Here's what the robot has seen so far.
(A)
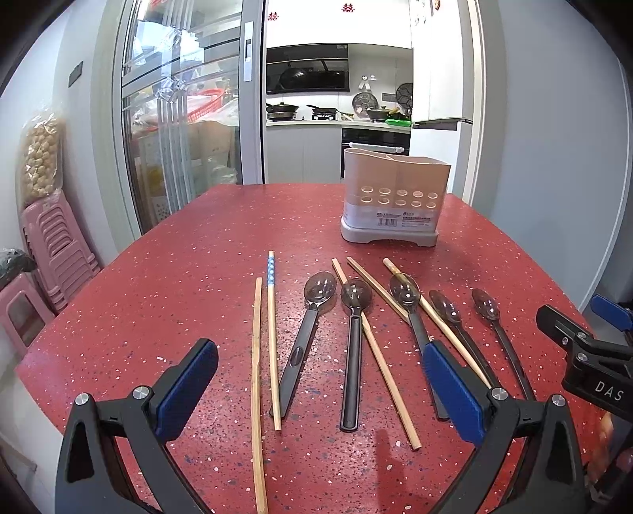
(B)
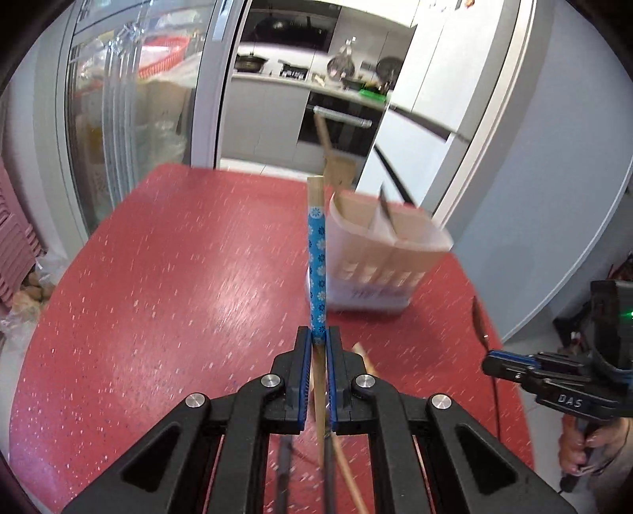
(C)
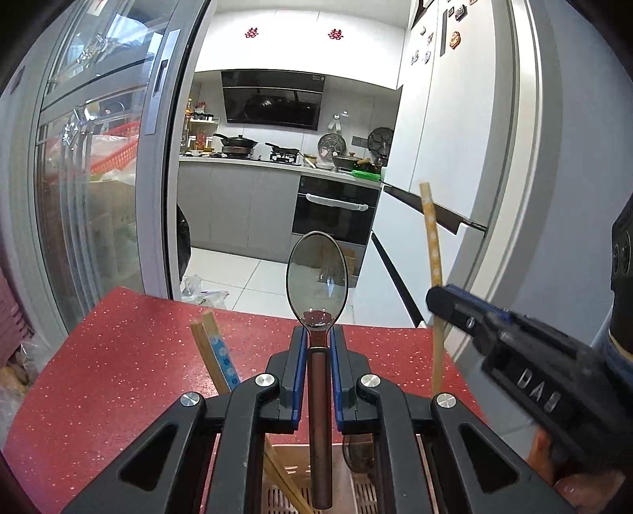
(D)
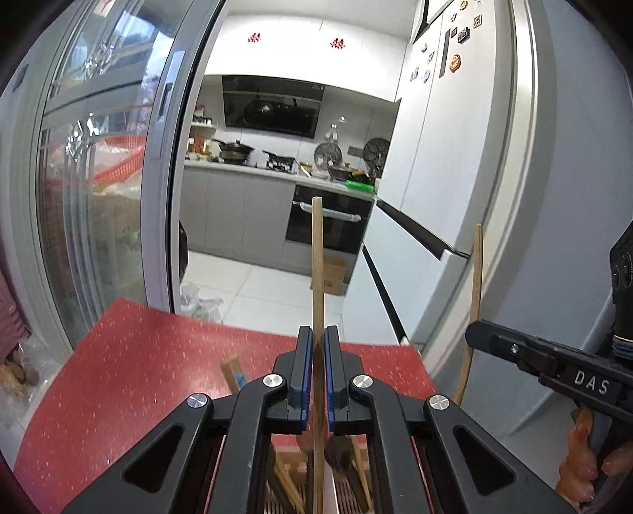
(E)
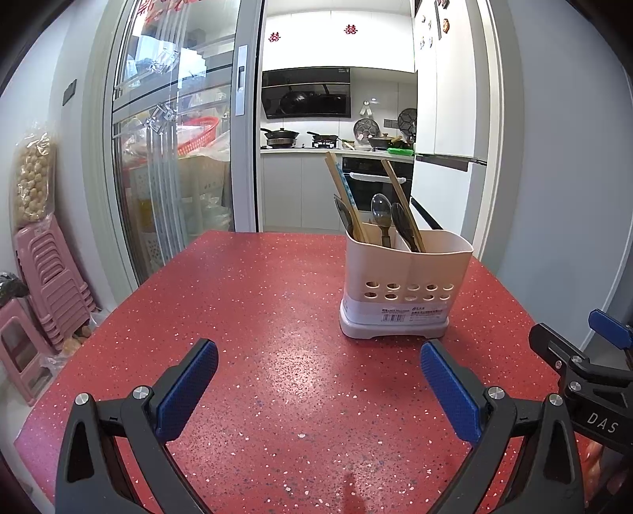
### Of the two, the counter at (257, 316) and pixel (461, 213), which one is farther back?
pixel (461, 213)

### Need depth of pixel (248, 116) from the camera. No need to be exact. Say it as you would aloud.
fifty-three centimetres

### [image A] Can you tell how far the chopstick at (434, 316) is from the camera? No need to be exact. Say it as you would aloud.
twenty-two centimetres

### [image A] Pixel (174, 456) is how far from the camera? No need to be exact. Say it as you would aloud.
eleven centimetres

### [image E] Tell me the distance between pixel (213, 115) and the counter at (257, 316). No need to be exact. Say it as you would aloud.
sixty-one centimetres

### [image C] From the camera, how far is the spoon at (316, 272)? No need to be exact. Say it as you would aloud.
twelve centimetres

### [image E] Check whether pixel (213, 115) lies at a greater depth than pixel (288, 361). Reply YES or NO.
YES

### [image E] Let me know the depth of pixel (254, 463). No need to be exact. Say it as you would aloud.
sixteen centimetres

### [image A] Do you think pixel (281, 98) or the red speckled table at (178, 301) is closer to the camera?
the red speckled table at (178, 301)

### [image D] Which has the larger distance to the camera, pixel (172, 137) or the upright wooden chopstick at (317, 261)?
pixel (172, 137)

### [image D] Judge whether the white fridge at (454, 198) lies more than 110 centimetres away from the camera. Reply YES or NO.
NO

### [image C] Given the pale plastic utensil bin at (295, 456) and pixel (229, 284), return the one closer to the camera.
the pale plastic utensil bin at (295, 456)

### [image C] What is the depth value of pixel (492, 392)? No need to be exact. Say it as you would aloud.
forty-seven centimetres

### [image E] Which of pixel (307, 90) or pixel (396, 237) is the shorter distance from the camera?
pixel (396, 237)

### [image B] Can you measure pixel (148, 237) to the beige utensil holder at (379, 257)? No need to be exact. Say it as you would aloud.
thirty-five centimetres

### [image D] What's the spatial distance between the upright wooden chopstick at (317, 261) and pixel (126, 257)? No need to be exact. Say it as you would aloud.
seventy-two centimetres

